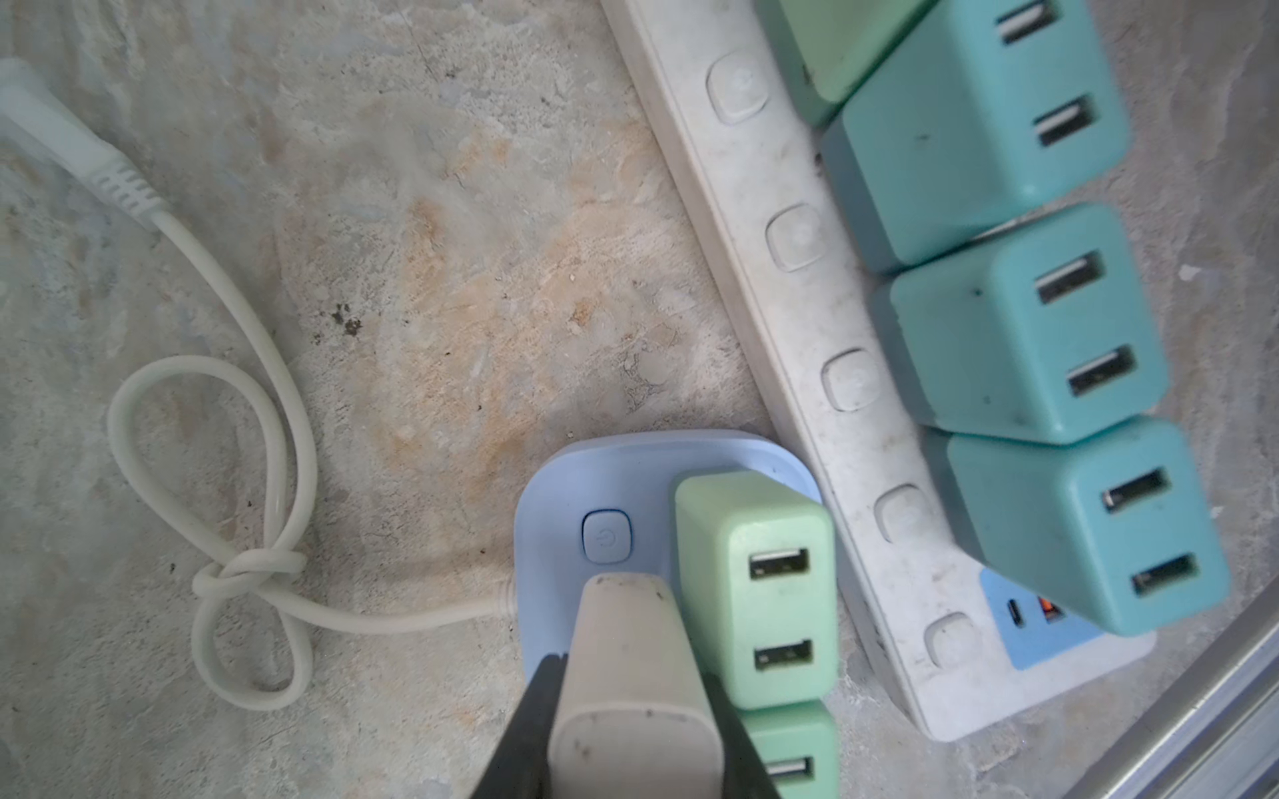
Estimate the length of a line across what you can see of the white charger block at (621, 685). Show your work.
True span: about 2.2 cm
Endpoints: (562, 685), (703, 685)
Span in pixels = 703 - 562 = 141 px
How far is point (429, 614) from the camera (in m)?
0.164
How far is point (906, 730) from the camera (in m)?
0.173
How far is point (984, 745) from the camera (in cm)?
17.4
